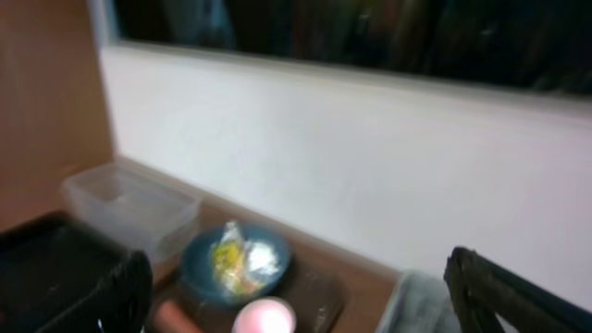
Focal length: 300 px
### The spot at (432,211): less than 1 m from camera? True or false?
true

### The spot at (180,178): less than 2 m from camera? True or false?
true

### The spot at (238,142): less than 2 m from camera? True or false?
true

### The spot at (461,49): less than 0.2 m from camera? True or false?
false

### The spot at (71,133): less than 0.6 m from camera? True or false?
false

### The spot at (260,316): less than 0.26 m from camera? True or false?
false

